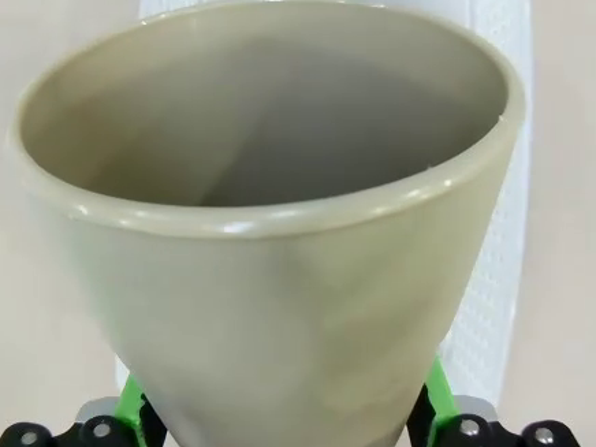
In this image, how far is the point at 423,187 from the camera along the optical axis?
2.48 inches

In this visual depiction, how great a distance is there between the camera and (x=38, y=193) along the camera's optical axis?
64 mm

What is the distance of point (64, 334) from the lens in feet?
1.104

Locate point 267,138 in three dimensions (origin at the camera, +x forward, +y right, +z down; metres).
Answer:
(0.130, -0.008, -0.022)

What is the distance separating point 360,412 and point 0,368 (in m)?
0.364

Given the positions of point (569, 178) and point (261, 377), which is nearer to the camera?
point (261, 377)

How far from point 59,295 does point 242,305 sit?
32.0cm

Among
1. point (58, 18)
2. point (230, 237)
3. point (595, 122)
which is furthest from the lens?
point (58, 18)

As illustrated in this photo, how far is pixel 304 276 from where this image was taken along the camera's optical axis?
6.5cm

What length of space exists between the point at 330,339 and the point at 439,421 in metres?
0.057

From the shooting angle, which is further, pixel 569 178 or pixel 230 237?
pixel 569 178

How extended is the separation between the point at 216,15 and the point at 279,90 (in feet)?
0.082

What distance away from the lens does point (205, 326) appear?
0.231 feet

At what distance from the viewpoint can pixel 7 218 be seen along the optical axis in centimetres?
33.8

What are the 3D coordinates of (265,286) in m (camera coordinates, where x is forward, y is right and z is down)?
(0.065, -0.004, 0.008)

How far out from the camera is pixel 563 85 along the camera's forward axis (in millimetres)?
307

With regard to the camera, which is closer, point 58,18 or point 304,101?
point 304,101

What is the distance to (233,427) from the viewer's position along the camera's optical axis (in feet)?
0.301

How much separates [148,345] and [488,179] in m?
0.059

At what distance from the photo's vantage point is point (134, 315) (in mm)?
73

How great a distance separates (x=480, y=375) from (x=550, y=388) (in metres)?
0.095

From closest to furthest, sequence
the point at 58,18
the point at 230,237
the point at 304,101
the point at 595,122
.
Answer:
the point at 230,237
the point at 304,101
the point at 595,122
the point at 58,18

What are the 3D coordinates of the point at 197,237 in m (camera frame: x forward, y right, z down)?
(0.061, -0.012, 0.002)
